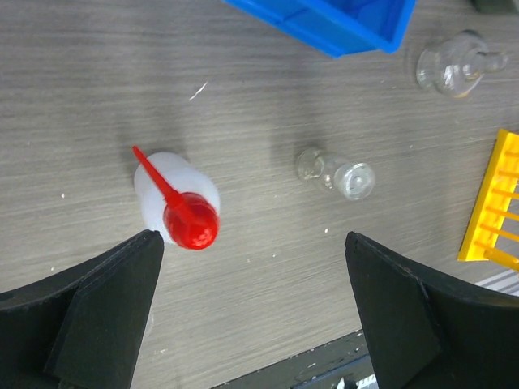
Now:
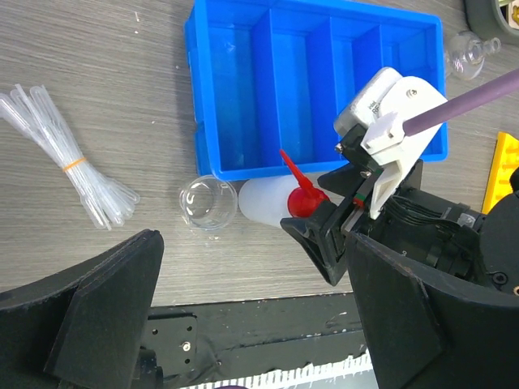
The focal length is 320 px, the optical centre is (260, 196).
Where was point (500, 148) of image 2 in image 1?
[499, 151]
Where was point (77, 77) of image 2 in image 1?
out of view
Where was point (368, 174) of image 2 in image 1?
moved
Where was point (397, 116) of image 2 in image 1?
moved
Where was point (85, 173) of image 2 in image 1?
out of view
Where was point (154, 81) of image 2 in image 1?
[36, 222]
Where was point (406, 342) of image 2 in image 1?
on the gripper
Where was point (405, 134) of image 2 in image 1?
moved
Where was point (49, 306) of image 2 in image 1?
on the gripper
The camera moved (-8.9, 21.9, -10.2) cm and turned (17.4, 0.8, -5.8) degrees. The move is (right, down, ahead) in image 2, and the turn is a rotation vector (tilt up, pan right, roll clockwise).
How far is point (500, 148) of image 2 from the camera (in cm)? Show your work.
Match in image 1: (499, 151)
Lens distortion: small
Corrected for the turn = (499, 151) rotated by (-17.4, -0.8, 5.8) degrees = (494, 273)
Disparity in y = 273 - 148 = 125 px
Pixels from centre = 273 - 196 = 77 px
Depth = (focal length * move down - pixels from centre * move ahead) / disparity = (320 * 21.9 - 77 * (-10.2)) / 125 = (7008 - (-785.4)) / 125 = 7793.4 / 125 = 62.3 cm
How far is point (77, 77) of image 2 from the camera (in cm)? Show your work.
Match in image 1: out of view, so can't triangulate
Depth by eye: about 33.4 cm
